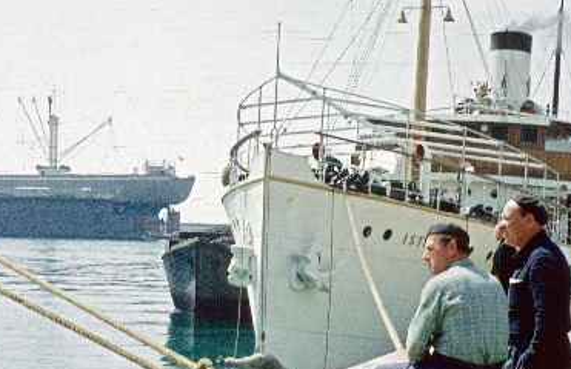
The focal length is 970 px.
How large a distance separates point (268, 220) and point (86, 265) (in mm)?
44494

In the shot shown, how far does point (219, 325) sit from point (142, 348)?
6767 millimetres

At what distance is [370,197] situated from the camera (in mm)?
14247

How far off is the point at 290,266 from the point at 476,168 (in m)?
8.88

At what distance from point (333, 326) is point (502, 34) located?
55.0ft

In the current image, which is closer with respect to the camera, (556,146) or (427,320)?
(427,320)

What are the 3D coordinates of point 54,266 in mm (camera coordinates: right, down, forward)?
(-12732, 4539, 53078)

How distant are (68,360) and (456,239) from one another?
605 inches

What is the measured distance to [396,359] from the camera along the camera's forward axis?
34.4ft

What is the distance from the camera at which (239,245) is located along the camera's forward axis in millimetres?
14815

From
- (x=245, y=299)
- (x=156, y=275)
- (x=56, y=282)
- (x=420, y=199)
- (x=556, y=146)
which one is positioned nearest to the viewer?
(x=420, y=199)

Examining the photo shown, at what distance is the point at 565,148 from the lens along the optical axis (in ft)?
76.3

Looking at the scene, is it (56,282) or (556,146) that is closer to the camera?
(556,146)

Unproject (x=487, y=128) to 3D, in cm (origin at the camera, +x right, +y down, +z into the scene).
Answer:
(467, -130, 2283)

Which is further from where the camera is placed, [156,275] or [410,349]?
[156,275]

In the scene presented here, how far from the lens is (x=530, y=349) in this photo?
170 inches

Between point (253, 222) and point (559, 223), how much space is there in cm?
908

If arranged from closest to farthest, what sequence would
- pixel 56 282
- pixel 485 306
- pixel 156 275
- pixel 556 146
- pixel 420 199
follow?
pixel 485 306 → pixel 420 199 → pixel 556 146 → pixel 56 282 → pixel 156 275

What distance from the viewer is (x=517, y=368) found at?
4.39 metres

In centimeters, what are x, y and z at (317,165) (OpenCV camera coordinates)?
(48, -29, 1467)

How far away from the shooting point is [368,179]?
1523 cm

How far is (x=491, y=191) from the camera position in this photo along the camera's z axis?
20.3m

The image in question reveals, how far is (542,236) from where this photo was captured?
450 cm
